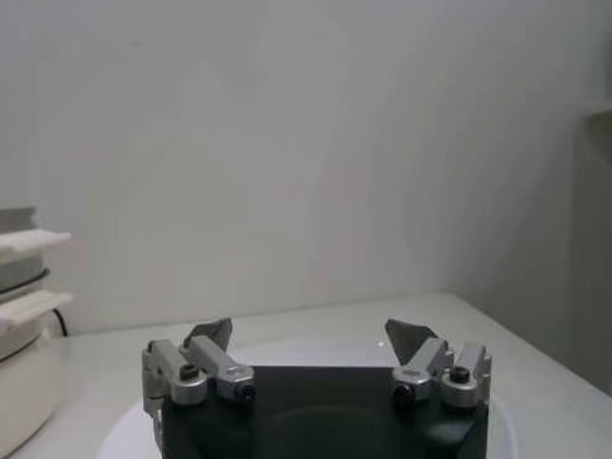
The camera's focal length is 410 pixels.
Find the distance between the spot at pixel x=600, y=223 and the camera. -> 74.4 cm from the camera.
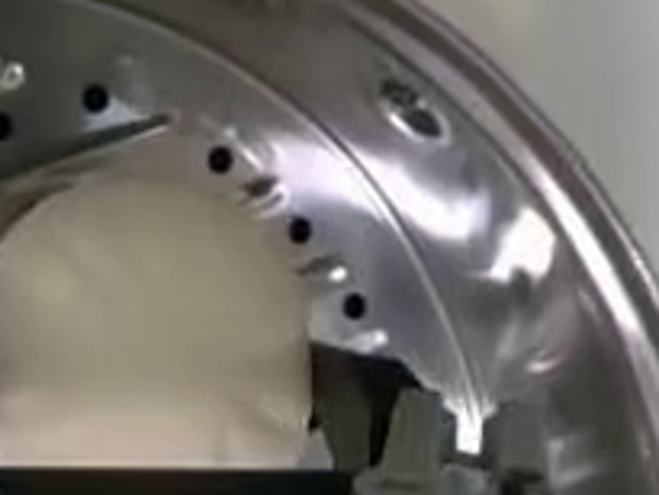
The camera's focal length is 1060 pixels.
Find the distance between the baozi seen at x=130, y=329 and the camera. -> 21.5 cm from the camera.
